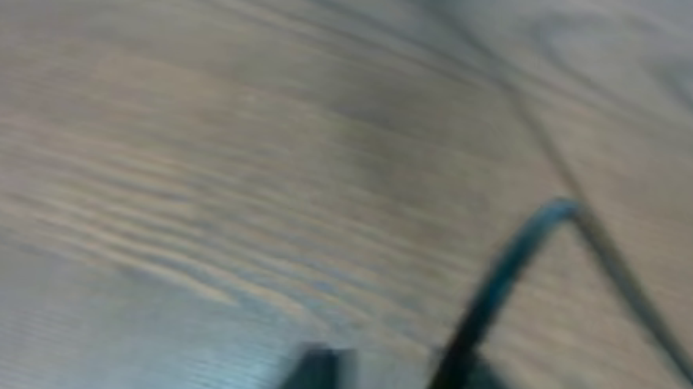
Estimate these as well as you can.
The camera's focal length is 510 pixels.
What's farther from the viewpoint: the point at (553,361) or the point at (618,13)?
The point at (618,13)

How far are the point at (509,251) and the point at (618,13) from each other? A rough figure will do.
About 0.21m

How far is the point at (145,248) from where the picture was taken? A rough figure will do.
About 0.34m

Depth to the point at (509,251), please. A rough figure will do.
About 0.35m

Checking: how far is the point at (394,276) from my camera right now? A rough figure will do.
About 0.34m

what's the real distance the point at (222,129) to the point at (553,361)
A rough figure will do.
About 0.27m

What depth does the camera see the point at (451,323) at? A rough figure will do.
About 0.34m

